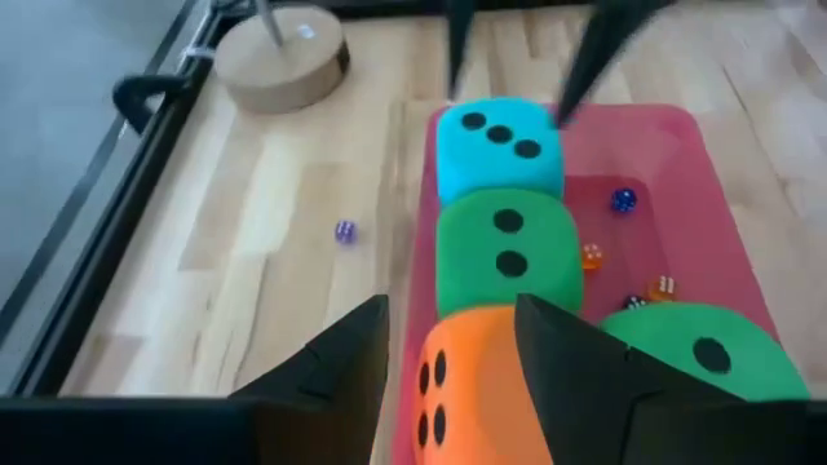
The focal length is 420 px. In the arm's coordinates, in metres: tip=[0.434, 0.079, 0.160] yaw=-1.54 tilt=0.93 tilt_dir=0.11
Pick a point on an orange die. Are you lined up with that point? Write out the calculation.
Orange die: pixel (474, 417)
Going straight down, the gripper lands at: (462, 383)
Offset right in the picture ≈ 0.005 m
Offset up in the picture ≈ -0.014 m
Picture right, in the arm's axes = (cos(yaw), sin(yaw)) = (cos(-1.54), sin(-1.54)) = (0.031, -1.000)
Picture up, in the arm's axes = (-sin(yaw), cos(yaw)) = (1.000, 0.031)
Move = offset right · picture right + offset up · picture up = 0.005 · (0.031, -1.000) + (-0.014) · (1.000, 0.031) = (-0.014, -0.005) m
New position = tip + move = (0.434, 0.079) + (-0.014, -0.005) = (0.420, 0.074) m
Distance to move = √((-0.014)² + (-0.005)²) = 0.015 m
Lined up (within 0.02 m)? 0.015 < 0.02, so yes
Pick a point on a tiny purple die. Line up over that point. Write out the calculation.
Tiny purple die: pixel (345, 226)
Going straight down, the gripper lands at: (462, 383)
Offset right in the picture ≈ -0.086 m
Offset up in the picture ≈ 0.142 m
Picture right, in the arm's axes = (cos(yaw), sin(yaw)) = (cos(-1.54), sin(-1.54)) = (0.031, -1.000)
Picture up, in the arm's axes = (-sin(yaw), cos(yaw)) = (1.000, 0.031)
Move = offset right · picture right + offset up · picture up = -0.086 · (0.031, -1.000) + 0.142 · (1.000, 0.031) = (0.139, 0.090) m
New position = tip + move = (0.434, 0.079) + (0.139, 0.090) = (0.573, 0.169) m
Distance to move = √(0.139² + 0.090²) = 0.166 m
Lined up before the move (within 0.02 m)? 0.166 ≥ 0.02, so no
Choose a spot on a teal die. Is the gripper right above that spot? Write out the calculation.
Teal die: pixel (498, 136)
Going straight down, the gripper lands at: (462, 383)
Offset right in the picture ≈ 0.032 m
Offset up in the picture ≈ 0.158 m
Picture right, in the arm's axes = (cos(yaw), sin(yaw)) = (cos(-1.54), sin(-1.54)) = (0.031, -1.000)
Picture up, in the arm's axes = (-sin(yaw), cos(yaw)) = (1.000, 0.031)
Move = offset right · picture right + offset up · picture up = 0.032 · (0.031, -1.000) + 0.158 · (1.000, 0.031) = (0.159, -0.027) m
New position = tip + move = (0.434, 0.079) + (0.159, -0.027) = (0.593, 0.052) m
Distance to move = √(0.159² + (-0.027)²) = 0.161 m
Lined up (within 0.02 m)? 0.161 ≥ 0.02, so no
